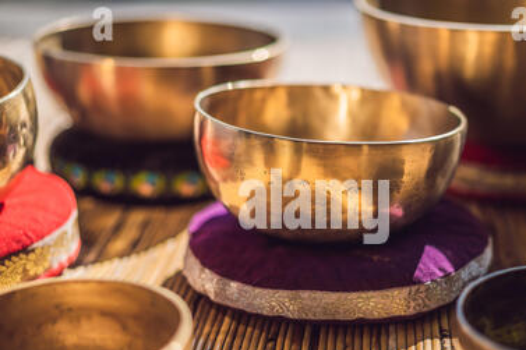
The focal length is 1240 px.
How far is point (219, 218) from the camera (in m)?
0.76
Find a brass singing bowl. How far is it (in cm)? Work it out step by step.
Position in the image: (327, 151)
Opposite edges: (196, 140), (458, 159)
Apparent size = √((458 − 196)² + (159 − 140)²) = 263 px
Actual size ≈ 15.0 cm
Distance from the camera = focal length × actual size ÷ apparent size = 1240 × 15.0 ÷ 263 = 70.7 cm
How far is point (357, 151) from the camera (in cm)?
67.2
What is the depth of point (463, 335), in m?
0.59
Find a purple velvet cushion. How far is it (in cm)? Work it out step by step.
Position in the image: (338, 260)
Opposite edges: (196, 254), (486, 246)
Apparent size = √((486 − 196)² + (254 − 246)²) = 290 px
Actual size ≈ 16.5 cm
Distance from the camera = focal length × actual size ÷ apparent size = 1240 × 16.5 ÷ 290 = 70.6 cm
